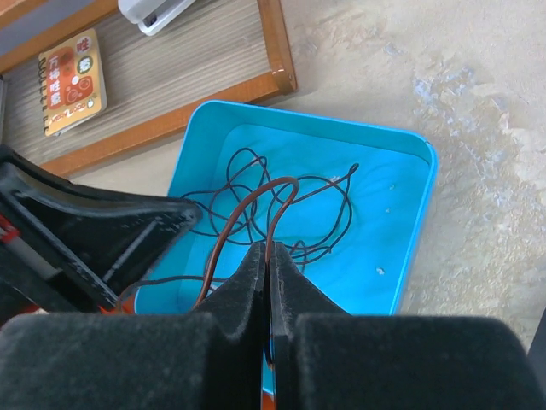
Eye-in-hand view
shallower of pixel (323, 170) and pixel (141, 219): Pixel (141, 219)
Euclidean pixel (323, 170)–pixel (446, 100): 10.5 centimeters
dist pixel (141, 219) to pixel (474, 235): 22.2 centimeters
depth excess of pixel (183, 125) over pixel (67, 242): 14.1 centimeters
measured distance pixel (67, 242) to pixel (148, 152): 19.8 centimeters
